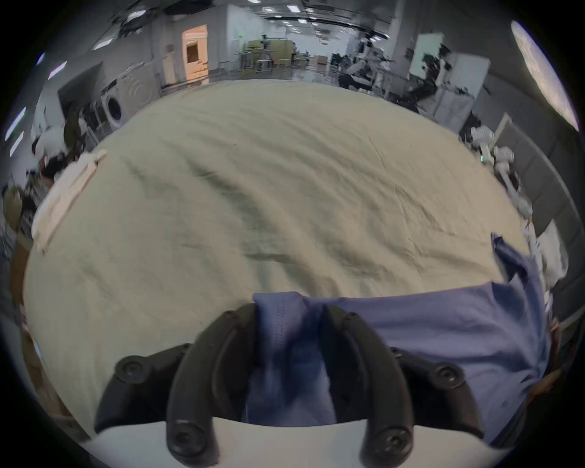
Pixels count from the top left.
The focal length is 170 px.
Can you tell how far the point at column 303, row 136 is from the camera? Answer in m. 0.223
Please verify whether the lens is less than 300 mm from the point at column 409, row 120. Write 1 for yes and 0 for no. 0
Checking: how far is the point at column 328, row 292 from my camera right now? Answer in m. 0.111
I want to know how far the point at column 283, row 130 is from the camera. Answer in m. 0.231
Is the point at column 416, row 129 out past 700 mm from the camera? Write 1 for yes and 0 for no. 0
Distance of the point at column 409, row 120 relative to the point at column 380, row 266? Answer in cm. 60.2
